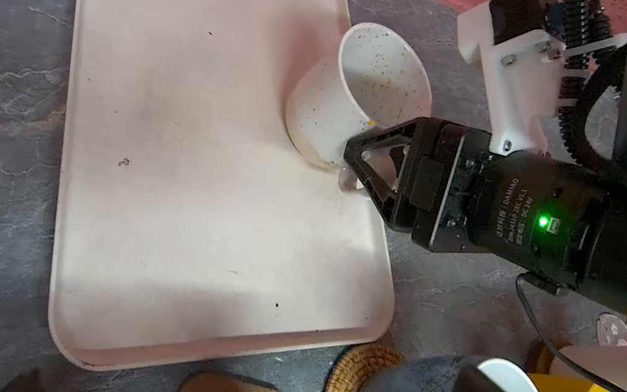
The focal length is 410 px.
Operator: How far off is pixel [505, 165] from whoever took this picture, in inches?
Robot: 9.5
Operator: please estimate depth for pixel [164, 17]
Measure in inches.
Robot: 13.0
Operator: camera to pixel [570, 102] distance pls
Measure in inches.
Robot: 8.9
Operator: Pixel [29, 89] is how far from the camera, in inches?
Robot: 10.3
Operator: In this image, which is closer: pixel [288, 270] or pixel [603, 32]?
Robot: pixel [603, 32]
